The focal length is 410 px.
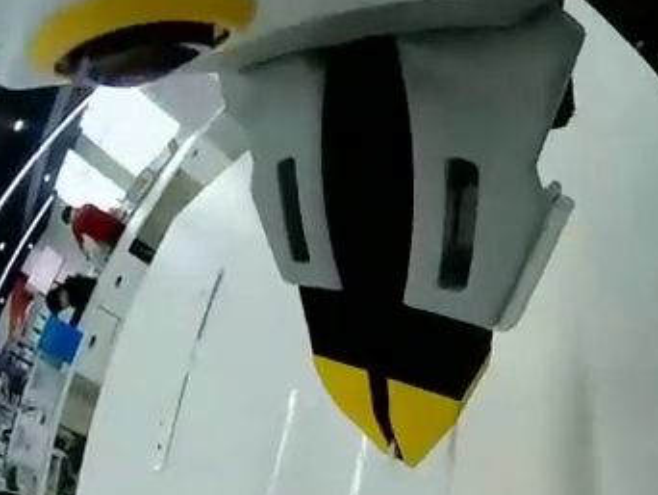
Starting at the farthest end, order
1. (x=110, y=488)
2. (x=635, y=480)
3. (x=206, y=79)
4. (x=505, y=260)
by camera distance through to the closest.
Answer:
1. (x=206, y=79)
2. (x=110, y=488)
3. (x=635, y=480)
4. (x=505, y=260)

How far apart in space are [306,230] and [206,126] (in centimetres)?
387.5

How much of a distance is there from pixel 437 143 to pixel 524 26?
28mm

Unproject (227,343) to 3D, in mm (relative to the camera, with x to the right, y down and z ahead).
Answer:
(-120, 104, 452)

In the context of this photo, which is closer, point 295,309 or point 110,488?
point 295,309

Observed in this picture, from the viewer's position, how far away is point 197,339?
530 millimetres

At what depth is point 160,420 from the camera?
488 millimetres

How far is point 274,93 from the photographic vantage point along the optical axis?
93 mm

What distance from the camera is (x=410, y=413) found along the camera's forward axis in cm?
10.5

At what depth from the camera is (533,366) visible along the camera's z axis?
18.3cm

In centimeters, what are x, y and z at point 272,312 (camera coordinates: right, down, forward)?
(-5.9, 6.5, 41.4)

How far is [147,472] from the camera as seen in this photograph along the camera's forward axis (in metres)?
0.449

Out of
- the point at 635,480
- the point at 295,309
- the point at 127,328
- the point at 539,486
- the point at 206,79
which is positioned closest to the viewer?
the point at 635,480

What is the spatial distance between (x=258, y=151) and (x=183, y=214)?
1.194m

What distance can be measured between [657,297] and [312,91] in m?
0.187

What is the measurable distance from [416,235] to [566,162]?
236 millimetres

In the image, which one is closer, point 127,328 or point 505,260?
point 505,260

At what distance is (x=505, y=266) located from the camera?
0.241 feet

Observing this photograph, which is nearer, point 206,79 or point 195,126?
point 206,79

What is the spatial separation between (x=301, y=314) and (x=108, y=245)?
4.725 m

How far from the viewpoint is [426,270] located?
3.32 inches

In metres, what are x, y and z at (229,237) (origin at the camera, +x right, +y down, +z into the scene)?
(-0.169, -0.021, 0.679)

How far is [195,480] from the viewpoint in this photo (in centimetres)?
34.9
